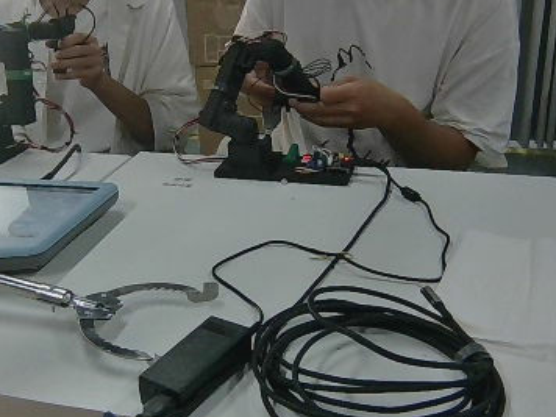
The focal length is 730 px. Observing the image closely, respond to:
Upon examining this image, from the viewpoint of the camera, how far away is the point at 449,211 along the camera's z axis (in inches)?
37.02

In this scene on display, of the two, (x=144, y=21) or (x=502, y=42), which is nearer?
(x=502, y=42)

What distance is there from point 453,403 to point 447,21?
0.876 m

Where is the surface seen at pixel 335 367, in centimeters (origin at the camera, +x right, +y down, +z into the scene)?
(4.9, 13.8, 63.4)

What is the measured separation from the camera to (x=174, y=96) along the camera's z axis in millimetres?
1531

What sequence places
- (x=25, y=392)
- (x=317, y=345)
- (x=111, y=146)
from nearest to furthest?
(x=25, y=392), (x=317, y=345), (x=111, y=146)

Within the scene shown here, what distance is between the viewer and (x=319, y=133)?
138.9 centimetres

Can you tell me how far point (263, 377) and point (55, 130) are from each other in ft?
2.660

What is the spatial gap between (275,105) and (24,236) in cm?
54.7

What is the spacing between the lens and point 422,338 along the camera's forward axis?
0.674m

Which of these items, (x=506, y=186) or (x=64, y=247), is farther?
(x=506, y=186)

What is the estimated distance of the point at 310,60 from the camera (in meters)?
1.381

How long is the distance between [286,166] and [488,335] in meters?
0.468

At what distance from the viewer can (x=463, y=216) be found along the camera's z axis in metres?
0.924

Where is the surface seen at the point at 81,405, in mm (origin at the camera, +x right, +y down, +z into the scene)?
(-165, 166, 605)

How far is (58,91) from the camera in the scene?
1.425 meters

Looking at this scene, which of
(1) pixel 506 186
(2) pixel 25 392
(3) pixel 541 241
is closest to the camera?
(2) pixel 25 392

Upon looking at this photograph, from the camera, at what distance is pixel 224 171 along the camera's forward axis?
1078 millimetres

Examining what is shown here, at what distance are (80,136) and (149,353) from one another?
0.888 m

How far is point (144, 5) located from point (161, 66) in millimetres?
136

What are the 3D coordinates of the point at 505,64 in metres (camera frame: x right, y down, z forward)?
(0.409, -0.259, 1.336)

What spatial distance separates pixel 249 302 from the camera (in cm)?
75.0

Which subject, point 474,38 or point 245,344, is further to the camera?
point 474,38
